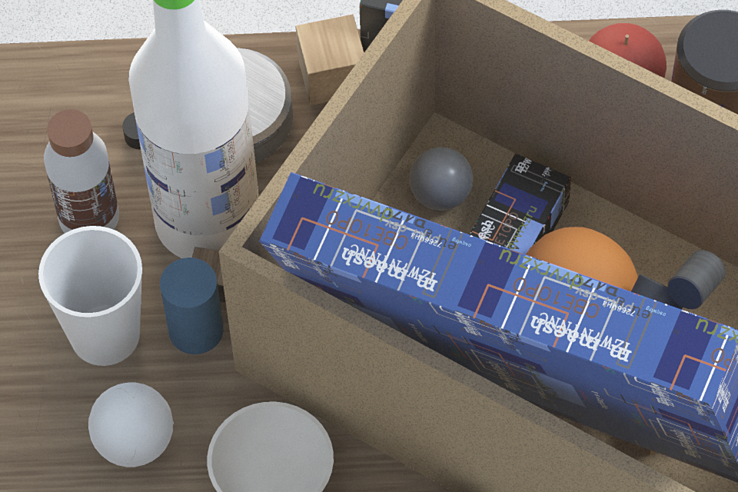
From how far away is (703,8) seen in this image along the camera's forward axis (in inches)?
106.01

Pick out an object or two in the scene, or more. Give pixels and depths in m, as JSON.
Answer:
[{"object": "cube", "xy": [327, 54], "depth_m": 1.885}]

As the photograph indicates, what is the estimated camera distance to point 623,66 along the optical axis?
5.660ft

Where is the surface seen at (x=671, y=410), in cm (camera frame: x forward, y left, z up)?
(155.9, -18.0, -9.8)

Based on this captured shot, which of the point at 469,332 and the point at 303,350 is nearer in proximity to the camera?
the point at 469,332

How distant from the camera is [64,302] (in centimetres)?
179.8

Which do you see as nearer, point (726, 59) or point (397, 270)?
point (397, 270)

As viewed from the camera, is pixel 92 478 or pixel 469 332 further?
pixel 92 478

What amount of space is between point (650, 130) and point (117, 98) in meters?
0.41

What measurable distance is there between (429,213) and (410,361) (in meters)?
0.25

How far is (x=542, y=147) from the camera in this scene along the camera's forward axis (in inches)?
73.26

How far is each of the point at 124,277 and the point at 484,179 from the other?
27.3 cm

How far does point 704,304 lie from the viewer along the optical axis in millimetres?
1827

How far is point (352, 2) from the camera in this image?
2.70 m

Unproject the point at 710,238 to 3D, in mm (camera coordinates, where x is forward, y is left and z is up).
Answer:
(1830, -238, 5)

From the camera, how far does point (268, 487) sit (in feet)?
5.79

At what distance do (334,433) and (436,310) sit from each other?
242 millimetres

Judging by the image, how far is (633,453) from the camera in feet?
5.82
